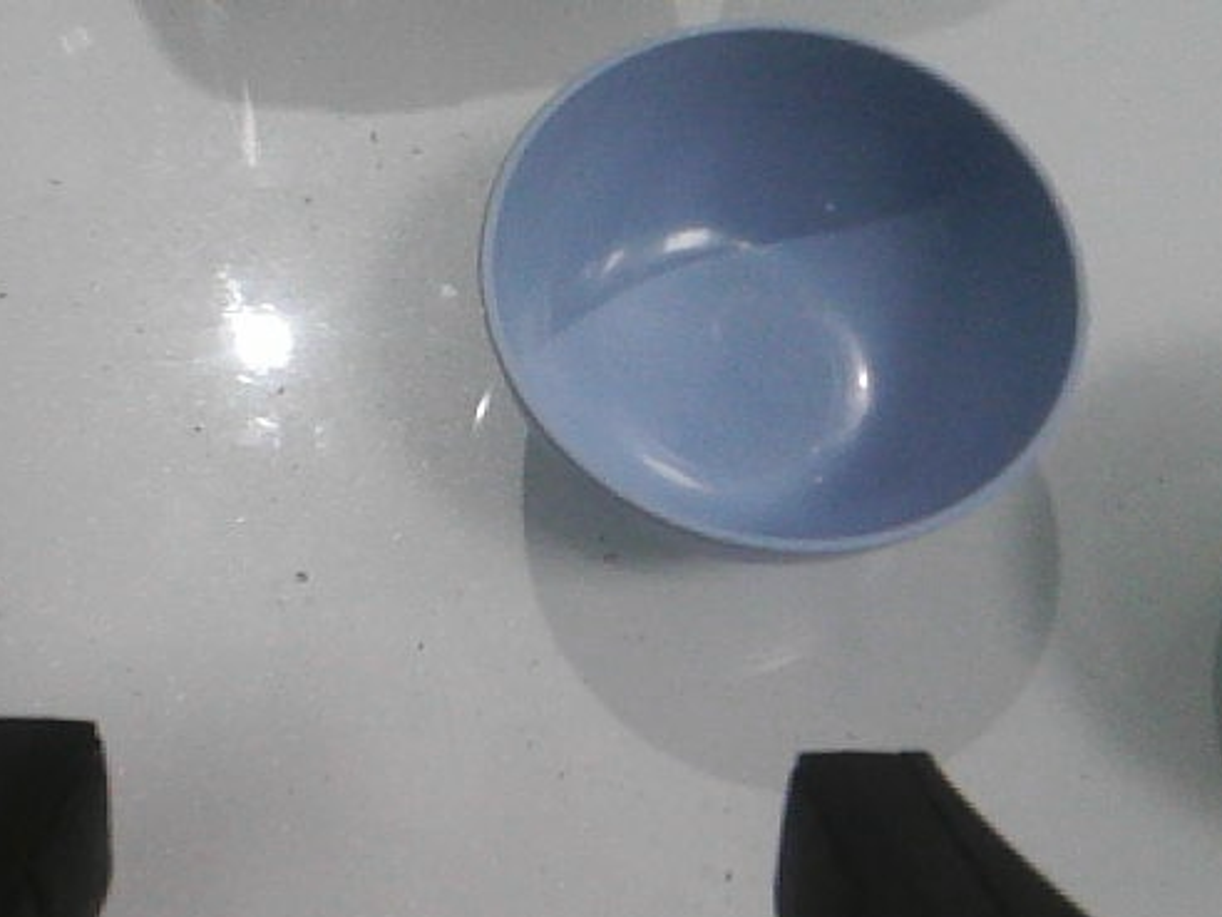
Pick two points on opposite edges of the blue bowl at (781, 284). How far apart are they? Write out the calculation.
Real size: about 13.2 cm
Edges: (508, 162), (1052, 413)
Apparent size = sqrt((1052 - 508)^2 + (413 - 162)^2) = 599 px
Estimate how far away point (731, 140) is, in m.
0.316
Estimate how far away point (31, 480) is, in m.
0.310
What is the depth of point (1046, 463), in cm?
31.6
